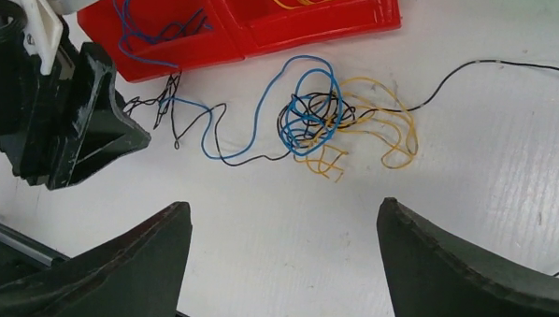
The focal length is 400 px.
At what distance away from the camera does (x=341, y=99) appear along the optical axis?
0.31m

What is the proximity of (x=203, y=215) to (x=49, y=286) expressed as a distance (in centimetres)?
29.6

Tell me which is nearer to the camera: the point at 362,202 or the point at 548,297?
the point at 548,297

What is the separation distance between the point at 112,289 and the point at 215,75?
29.7 centimetres

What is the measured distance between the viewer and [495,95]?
0.877 ft

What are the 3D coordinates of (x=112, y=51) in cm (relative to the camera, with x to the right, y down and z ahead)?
(-14.2, -9.0, 34.0)

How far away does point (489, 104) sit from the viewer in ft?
0.88

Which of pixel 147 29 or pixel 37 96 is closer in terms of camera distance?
pixel 37 96

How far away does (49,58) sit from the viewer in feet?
0.65

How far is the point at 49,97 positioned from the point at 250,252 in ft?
0.66

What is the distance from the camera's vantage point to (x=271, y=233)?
33.8 cm

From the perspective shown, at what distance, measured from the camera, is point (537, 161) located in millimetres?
257

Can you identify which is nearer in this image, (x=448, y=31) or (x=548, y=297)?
(x=548, y=297)

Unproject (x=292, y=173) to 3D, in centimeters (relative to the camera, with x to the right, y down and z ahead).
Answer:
(1.0, 1.2, 33.0)

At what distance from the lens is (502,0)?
266 mm

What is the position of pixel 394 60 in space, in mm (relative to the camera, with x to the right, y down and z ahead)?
(85, -73, 296)

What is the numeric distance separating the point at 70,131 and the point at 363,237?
0.697ft

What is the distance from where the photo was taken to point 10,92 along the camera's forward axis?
21.1 cm

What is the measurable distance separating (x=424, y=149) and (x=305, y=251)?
124 millimetres

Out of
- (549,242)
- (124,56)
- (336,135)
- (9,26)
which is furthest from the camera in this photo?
(124,56)

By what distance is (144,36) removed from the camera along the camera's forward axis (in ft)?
1.16

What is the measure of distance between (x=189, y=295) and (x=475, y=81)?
0.30m

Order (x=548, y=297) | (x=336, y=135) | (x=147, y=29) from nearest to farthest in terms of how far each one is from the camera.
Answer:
(x=548, y=297) → (x=336, y=135) → (x=147, y=29)
